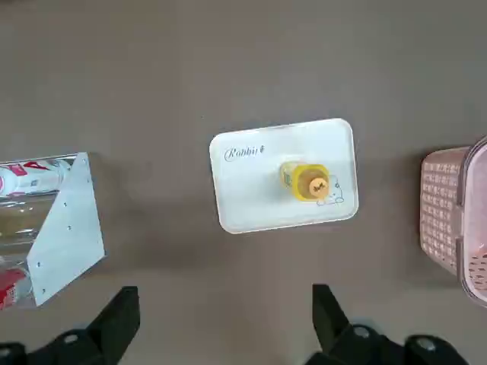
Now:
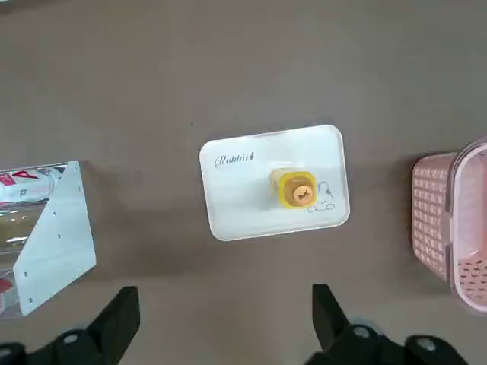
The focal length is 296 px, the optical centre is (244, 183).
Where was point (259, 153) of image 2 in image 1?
[269, 147]
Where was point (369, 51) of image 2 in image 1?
[380, 44]
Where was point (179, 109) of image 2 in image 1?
[190, 101]
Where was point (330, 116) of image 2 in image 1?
[339, 110]
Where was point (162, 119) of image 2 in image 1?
[172, 111]
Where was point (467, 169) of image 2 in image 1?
[478, 164]
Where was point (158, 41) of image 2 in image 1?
[169, 32]
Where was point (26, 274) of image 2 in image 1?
[39, 264]
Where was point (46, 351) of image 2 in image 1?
on the gripper
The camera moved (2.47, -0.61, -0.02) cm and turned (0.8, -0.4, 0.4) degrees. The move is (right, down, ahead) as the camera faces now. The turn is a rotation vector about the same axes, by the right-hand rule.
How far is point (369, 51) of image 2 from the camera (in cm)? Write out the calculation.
Match in image 1: (380, 44)
Lens distortion: small
With the camera's turn undone = (380, 44) rotated by (-0.8, 0.4, -0.4) degrees = (381, 48)
Shift in x = 381 - 369 = 12 px
Pixels from centre = 381 - 244 = 137 px
Depth = (focal length * move right - pixels from centre * move ahead) / shift = (296 * 2.47 - 137 * (-0.02)) / 12 = (731.12 - (-2.74)) / 12 = 733.86 / 12 = 61.2 cm
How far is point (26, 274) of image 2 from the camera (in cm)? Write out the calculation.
Match in image 1: (39, 264)
Lens distortion: small
With the camera's turn undone = (39, 264) rotated by (-0.8, 0.4, -0.4) degrees = (42, 269)
Shift in x = 42 - 26 = 16 px
Pixels from centre = 42 - 244 = -202 px
Depth = (focal length * move right - pixels from centre * move ahead) / shift = (296 * 2.47 - (-202) * (-0.02)) / 16 = (731.12 - 4.04) / 16 = 727.08 / 16 = 45.4 cm
